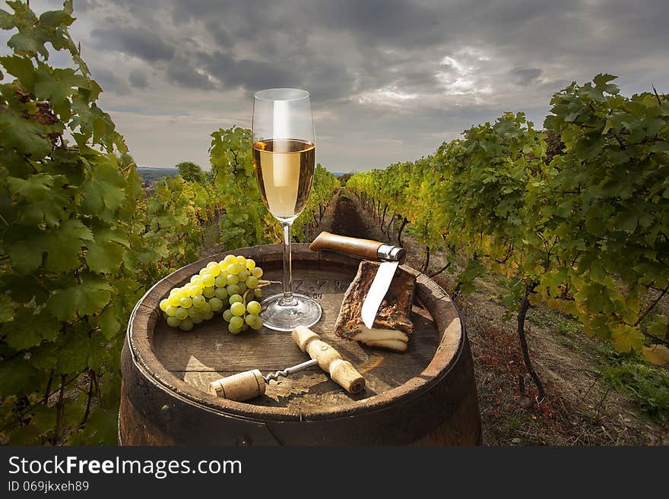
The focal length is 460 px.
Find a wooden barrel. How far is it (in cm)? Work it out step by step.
Position in the image: (304, 396)
Edge pixels: (122, 369), (471, 372)
Size in the image = √((471 - 122)² + (372 - 369)²) = 349 px
Actual size ≈ 29.1 cm
Depth = focal length × actual size / size in the image = 460 × 29.1 / 349 = 38.4 cm
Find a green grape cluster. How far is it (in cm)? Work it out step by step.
Position in the image: (218, 296)
Edge pixels: (163, 312), (269, 282)
Size in the image = √((269 - 163)² + (312 - 282)²) = 110 px
Actual size ≈ 11.6 cm
Depth = focal length × actual size / size in the image = 460 × 11.6 / 110 = 48.5 cm
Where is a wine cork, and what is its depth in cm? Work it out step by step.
Position in the image: (239, 386)
Edge pixels: (209, 390), (264, 383)
Size in the image = √((264 - 209)² + (390 - 383)²) = 55 px
Actual size ≈ 4.4 cm
Depth = focal length × actual size / size in the image = 460 × 4.4 / 55 = 36.8 cm
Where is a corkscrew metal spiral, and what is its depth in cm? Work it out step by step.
Position in the image: (290, 370)
Edge pixels: (264, 379), (318, 361)
Size in the image = √((318 - 264)² + (379 - 361)²) = 57 px
Actual size ≈ 4.8 cm
Depth = focal length × actual size / size in the image = 460 × 4.8 / 57 = 38.7 cm
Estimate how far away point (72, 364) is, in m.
0.427
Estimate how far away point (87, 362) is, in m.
0.441
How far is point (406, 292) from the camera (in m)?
0.498
